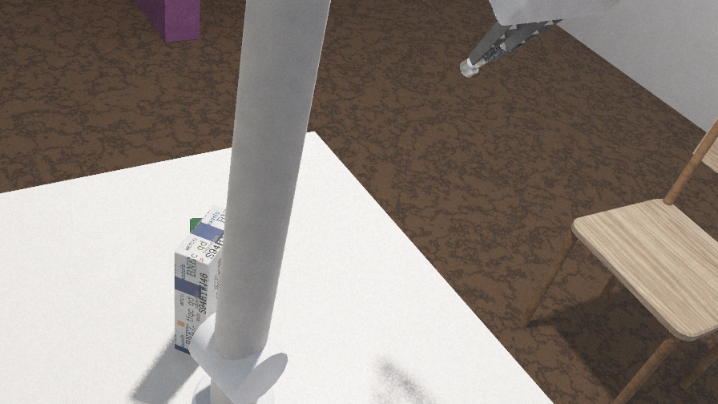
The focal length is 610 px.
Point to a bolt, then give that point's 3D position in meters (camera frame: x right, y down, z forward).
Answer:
(473, 68), at (0.123, -0.142, 0.653)

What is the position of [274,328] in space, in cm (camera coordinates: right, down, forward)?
(-11.0, 16.4, 79.4)

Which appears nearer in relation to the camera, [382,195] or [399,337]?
[399,337]

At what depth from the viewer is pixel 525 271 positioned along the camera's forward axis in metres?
2.235

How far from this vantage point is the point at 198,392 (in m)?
0.668

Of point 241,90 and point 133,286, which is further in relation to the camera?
point 133,286

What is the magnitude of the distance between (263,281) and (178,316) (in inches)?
8.94

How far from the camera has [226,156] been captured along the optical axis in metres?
1.043

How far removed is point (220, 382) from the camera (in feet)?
1.946

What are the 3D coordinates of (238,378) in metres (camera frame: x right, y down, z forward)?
(-0.114, 0.167, 0.579)

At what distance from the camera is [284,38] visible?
379 millimetres

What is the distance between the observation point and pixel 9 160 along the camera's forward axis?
2.159 meters

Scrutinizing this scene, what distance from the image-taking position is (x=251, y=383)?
23.34 inches

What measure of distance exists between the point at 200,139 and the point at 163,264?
5.574 ft

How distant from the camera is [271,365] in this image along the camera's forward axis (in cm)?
60.3

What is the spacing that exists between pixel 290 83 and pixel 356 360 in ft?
1.555

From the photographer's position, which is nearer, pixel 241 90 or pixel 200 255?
pixel 241 90

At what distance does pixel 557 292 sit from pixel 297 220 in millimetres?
1494
